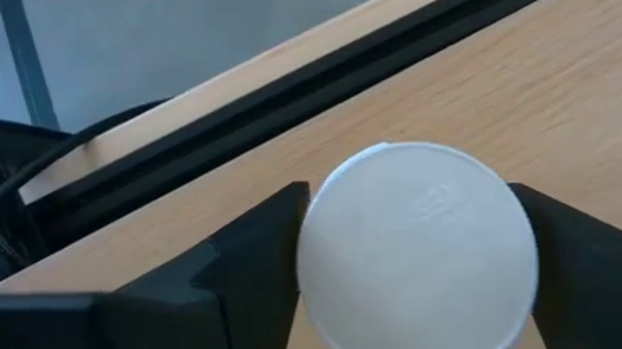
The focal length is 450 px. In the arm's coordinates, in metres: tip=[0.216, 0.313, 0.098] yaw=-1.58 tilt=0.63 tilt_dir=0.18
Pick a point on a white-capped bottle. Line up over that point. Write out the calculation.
White-capped bottle: pixel (419, 251)
Going straight down, the gripper lands at: (408, 201)
Gap right in the picture ~ 0.003 m
Gap up in the picture ~ -0.012 m
Picture right, in the arm's axes = (cos(yaw), sin(yaw)) = (cos(-1.58), sin(-1.58)) = (-0.009, -1.000)
Picture up, in the arm's axes = (-sin(yaw), cos(yaw)) = (1.000, -0.009)
Move = gap right * picture right + gap up * picture up = 0.003 * (-0.009, -1.000) + (-0.012) * (1.000, -0.009) = (-0.012, -0.003) m
Goal = tip + move = (0.216, 0.313) + (-0.012, -0.003) = (0.204, 0.310) m
Distance to move = sqrt((-0.012)**2 + (-0.003)**2) = 0.012 m
Already lined up (within 0.02 m)? 0.012 < 0.02, so yes
